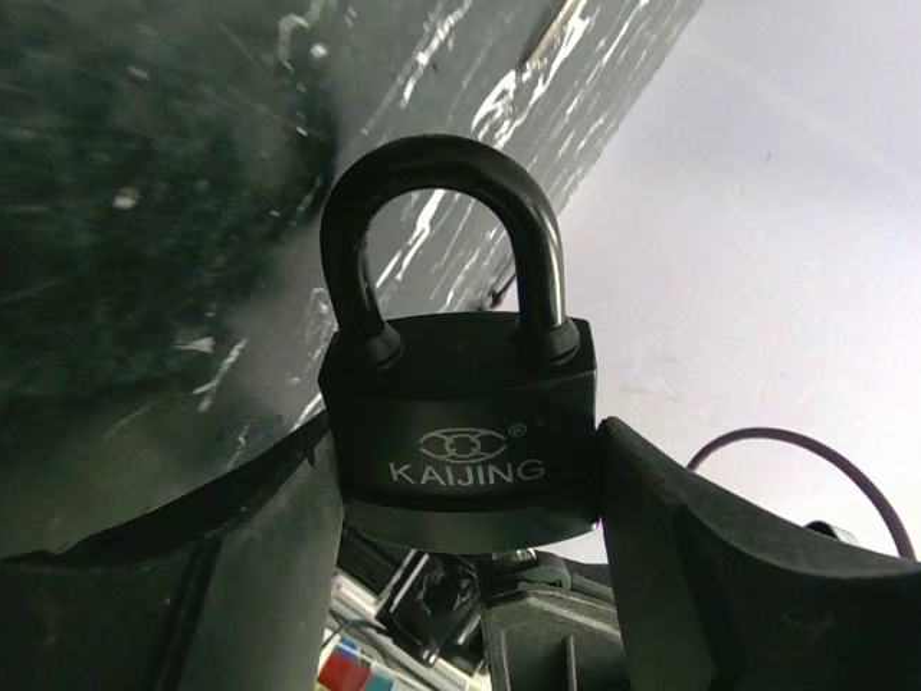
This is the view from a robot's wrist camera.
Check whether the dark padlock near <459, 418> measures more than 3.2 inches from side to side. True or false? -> false
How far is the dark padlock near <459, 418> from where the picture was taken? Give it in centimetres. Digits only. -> 11.4
